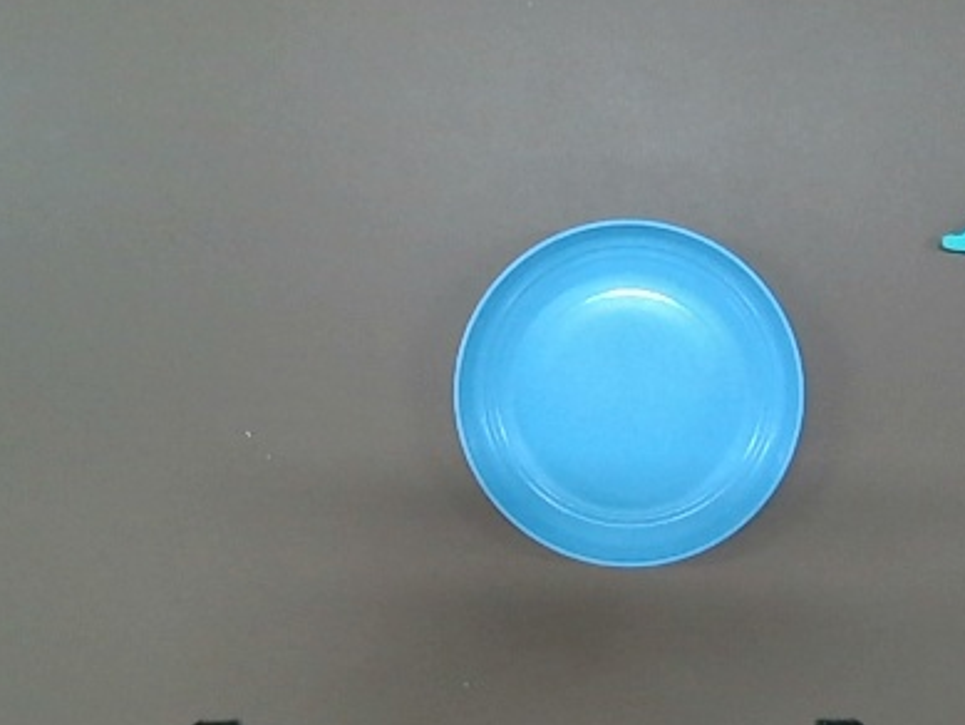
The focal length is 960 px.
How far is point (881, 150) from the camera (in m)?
0.548
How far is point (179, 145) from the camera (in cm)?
56.4
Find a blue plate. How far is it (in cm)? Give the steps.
Location: (628, 396)
Edges: (452, 394), (804, 394)
Span in the image = 804 - 452 = 352 px
Real span: about 19.9 cm
Distance from the camera = focal length * real span / span in the image = 960 * 19.9 / 352 = 54.3 cm
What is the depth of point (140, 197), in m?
0.568
